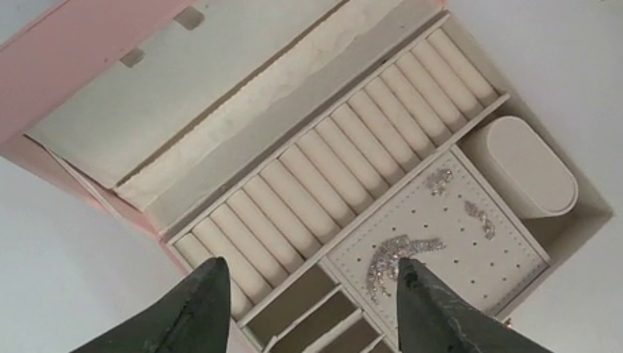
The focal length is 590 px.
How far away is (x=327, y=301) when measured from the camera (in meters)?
0.351

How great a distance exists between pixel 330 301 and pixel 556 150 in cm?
16.9

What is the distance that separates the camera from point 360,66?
0.359 meters

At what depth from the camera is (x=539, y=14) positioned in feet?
1.521

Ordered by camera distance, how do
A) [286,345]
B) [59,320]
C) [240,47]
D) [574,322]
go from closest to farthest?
1. [240,47]
2. [286,345]
3. [59,320]
4. [574,322]

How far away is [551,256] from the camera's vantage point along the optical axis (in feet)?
1.195

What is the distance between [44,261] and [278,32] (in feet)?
0.790

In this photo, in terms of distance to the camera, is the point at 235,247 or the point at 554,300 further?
the point at 554,300

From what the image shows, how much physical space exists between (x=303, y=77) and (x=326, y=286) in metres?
0.125

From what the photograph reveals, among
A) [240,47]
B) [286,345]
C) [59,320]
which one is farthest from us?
[59,320]

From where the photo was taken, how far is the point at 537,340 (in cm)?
43.3

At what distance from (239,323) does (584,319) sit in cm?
27.0

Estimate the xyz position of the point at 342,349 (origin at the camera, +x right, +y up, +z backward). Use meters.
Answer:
(0.019, -0.104, -0.348)

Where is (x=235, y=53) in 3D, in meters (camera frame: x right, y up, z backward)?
(-0.035, 0.056, -0.273)

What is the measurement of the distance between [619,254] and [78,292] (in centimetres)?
40.3

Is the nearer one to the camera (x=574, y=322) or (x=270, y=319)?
(x=270, y=319)

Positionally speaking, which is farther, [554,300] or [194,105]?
[554,300]

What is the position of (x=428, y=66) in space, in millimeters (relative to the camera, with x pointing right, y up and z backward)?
(75, 70, -377)

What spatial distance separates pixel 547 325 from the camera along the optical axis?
435mm

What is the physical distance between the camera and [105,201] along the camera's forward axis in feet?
0.895

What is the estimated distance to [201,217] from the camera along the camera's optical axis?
0.345 metres

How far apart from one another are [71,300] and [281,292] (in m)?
0.158

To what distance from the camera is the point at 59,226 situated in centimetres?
40.7
